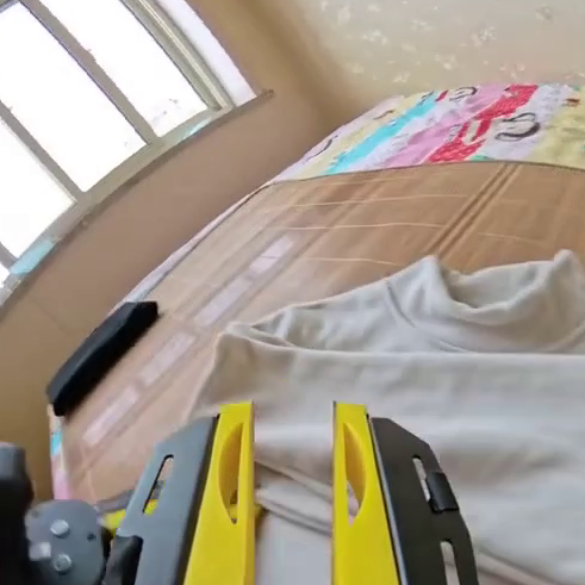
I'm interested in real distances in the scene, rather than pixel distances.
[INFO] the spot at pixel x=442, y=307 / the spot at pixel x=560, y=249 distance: 158 mm.
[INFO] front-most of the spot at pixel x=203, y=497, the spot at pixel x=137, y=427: The spot at pixel x=203, y=497.
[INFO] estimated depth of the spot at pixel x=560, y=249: 269 mm.
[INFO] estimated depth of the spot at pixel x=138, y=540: 57 mm.
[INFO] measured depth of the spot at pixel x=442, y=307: 238 mm.
